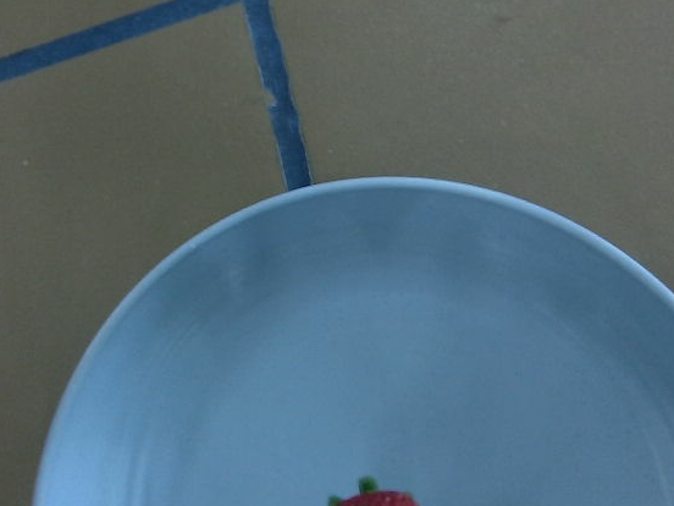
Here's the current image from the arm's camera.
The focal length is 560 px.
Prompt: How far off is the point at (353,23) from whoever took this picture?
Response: 192 millimeters

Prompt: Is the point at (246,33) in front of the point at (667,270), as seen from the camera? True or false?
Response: False

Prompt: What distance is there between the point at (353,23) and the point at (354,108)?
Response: 30 millimeters

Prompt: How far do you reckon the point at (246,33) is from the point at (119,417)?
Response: 134 millimeters

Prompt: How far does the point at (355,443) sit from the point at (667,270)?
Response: 104 millimeters

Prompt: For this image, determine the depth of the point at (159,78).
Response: 201 millimeters

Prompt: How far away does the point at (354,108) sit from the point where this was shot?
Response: 188 millimeters

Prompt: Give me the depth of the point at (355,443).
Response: 166 millimeters

